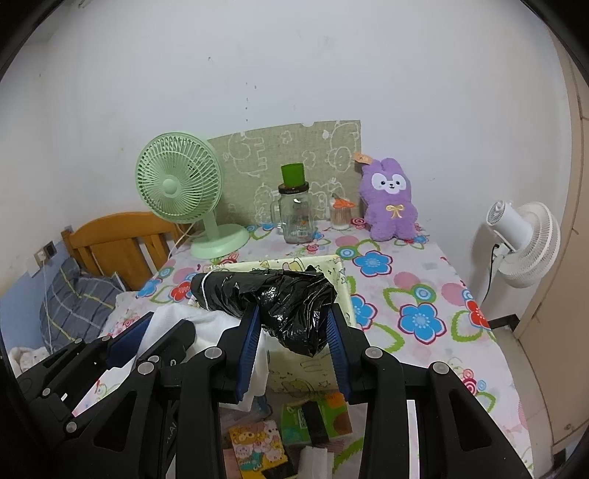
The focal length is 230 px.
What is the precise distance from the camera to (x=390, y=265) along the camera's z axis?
426 millimetres

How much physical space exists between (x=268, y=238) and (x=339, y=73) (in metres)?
0.49

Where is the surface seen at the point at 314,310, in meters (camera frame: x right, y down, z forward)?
(0.011, 0.029, 0.111)

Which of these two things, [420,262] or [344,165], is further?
[344,165]

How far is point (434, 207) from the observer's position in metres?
0.59

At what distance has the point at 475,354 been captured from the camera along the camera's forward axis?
0.712 feet

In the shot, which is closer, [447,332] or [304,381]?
[304,381]

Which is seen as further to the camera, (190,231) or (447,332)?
(190,231)

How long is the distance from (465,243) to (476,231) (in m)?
0.07

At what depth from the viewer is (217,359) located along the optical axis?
0.238 ft

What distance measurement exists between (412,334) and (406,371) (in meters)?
0.26

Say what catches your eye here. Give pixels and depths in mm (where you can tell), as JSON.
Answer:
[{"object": "green pack", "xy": [317, 416], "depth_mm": 187}, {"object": "white fan", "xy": [523, 243]}, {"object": "white string", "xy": [203, 289]}]

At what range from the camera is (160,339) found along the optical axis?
0.11m

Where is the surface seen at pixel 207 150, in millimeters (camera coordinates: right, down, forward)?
(-169, -201, 393)

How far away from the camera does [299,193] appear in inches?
19.11

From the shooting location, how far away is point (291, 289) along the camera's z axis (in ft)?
0.39

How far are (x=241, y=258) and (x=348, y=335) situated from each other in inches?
18.19

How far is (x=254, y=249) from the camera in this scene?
22.00 inches
